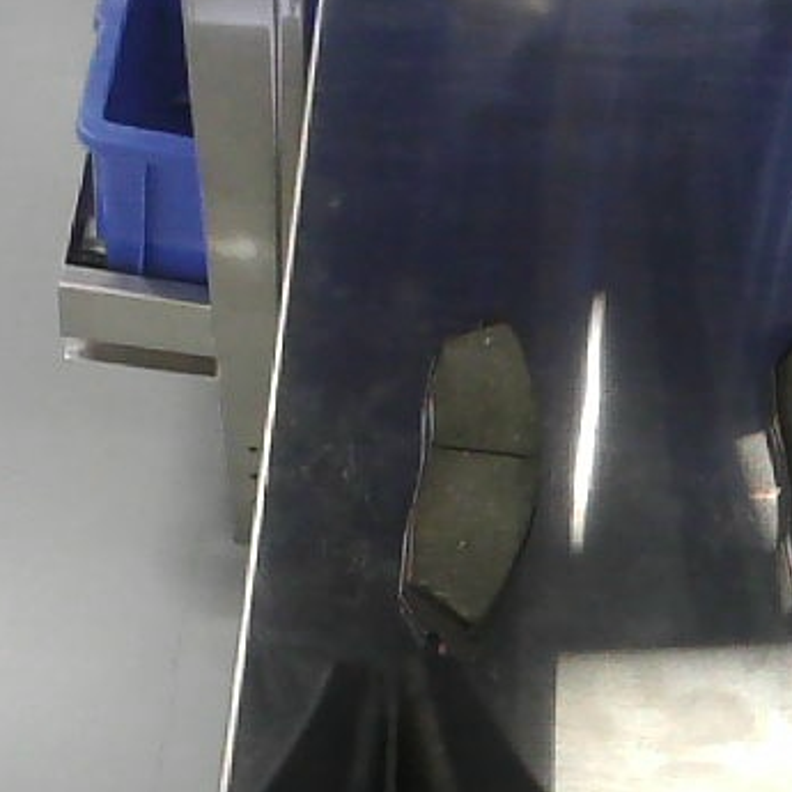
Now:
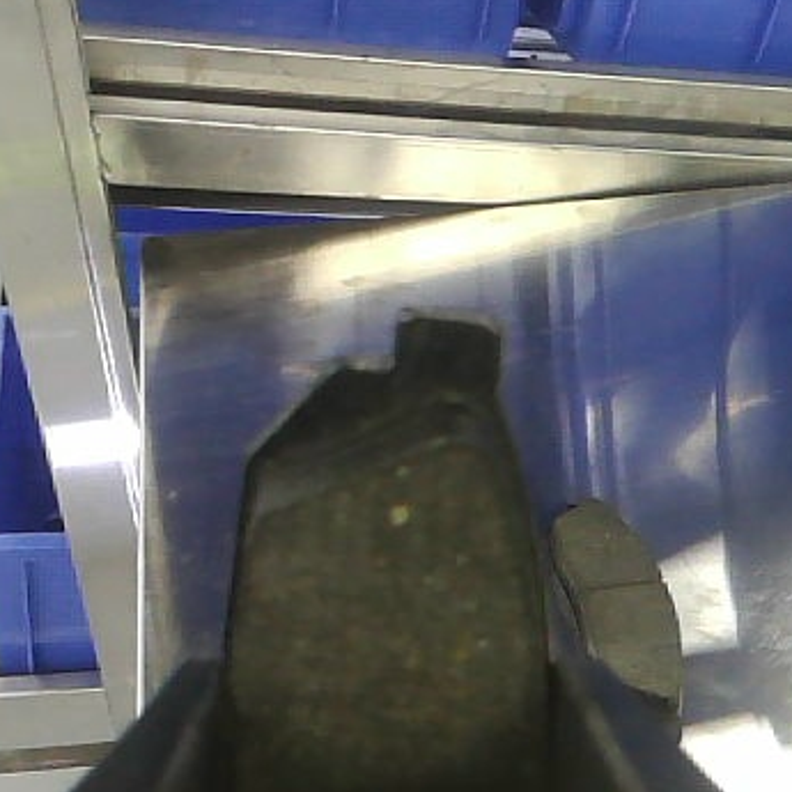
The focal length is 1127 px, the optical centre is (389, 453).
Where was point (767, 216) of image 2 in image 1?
out of view
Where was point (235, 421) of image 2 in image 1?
[422, 113]
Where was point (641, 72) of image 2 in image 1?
out of view
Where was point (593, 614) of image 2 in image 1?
out of view
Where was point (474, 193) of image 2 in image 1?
out of view
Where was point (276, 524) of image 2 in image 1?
moved
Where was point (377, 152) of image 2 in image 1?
out of view
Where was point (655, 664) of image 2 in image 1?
out of view
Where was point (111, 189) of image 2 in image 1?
out of view
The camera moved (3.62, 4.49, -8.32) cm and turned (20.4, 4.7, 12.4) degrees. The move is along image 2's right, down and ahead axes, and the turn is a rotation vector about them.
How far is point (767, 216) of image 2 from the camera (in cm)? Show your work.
In image 1: out of view, so can't triangulate
Depth: about 66.7 cm
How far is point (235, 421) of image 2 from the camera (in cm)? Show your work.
In image 1: (422, 113)
Lens distortion: small
With the camera's turn undone = (422, 113) rotated by (-20.4, -4.7, -12.4) degrees = (301, 532)
Shift in y = 532 - 421 = 111 px
Pixels from centre = 532 - 453 = 79 px
Depth = (focal length * move down - pixels from centre * move ahead) / shift = (1127 * 4.49 - 79 * (-8.32)) / 111 = (5060.23 - (-657.28)) / 111 = 5717.51 / 111 = 51.5 cm
